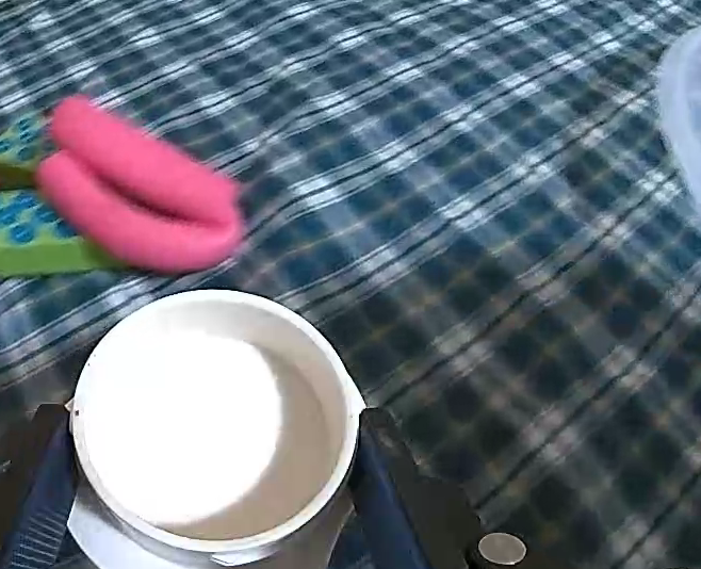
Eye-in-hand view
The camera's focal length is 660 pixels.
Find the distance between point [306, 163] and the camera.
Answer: approx. 243 millimeters
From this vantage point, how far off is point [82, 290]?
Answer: approx. 206 millimeters
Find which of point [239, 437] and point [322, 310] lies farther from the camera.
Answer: point [322, 310]
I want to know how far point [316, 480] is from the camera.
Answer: approx. 110 millimeters
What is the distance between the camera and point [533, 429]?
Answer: approx. 176 millimeters
